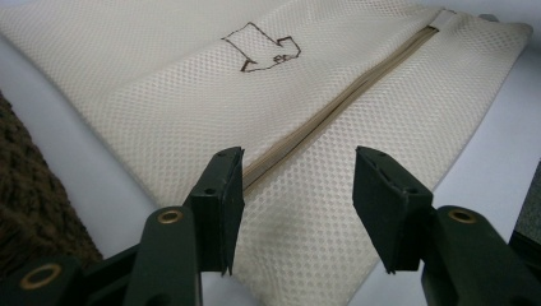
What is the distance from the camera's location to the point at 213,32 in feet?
0.81

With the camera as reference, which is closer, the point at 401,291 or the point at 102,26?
the point at 401,291

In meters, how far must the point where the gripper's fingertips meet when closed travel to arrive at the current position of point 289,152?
0.05

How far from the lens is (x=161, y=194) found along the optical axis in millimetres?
148

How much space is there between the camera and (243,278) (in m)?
0.12

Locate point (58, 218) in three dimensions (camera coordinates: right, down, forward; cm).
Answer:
(-8.6, 2.6, 11.1)

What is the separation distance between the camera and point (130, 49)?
232mm

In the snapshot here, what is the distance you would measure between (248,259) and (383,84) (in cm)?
15.1

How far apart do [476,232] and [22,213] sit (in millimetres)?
130

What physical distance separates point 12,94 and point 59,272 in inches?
8.46

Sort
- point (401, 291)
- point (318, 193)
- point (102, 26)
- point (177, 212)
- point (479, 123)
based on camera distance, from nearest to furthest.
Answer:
point (177, 212) < point (401, 291) < point (318, 193) < point (479, 123) < point (102, 26)

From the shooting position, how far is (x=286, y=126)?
0.17 meters

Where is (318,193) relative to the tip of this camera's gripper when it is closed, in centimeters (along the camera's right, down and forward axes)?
(1.6, 1.4, 3.3)

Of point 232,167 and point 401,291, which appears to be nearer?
point 232,167

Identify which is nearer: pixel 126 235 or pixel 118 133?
pixel 126 235

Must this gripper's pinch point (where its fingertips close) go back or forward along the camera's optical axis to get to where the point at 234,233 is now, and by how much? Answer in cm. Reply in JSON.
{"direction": "back", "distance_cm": 2.8}

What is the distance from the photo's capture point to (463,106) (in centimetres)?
18.9

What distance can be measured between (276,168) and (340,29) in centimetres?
16.3

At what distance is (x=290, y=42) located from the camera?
0.777ft

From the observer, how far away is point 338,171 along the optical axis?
0.507 ft

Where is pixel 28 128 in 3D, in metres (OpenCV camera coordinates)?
(-0.157, -0.016, 0.178)

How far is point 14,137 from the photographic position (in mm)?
135

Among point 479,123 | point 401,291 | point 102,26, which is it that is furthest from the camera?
point 102,26

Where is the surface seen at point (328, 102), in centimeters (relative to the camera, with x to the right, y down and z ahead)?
(3.8, -3.3, 18.2)

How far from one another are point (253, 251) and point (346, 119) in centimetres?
10.1

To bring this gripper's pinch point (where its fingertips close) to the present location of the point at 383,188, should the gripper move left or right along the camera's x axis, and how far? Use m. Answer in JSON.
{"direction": "right", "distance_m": 0.023}

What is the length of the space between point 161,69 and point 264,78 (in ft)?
0.25
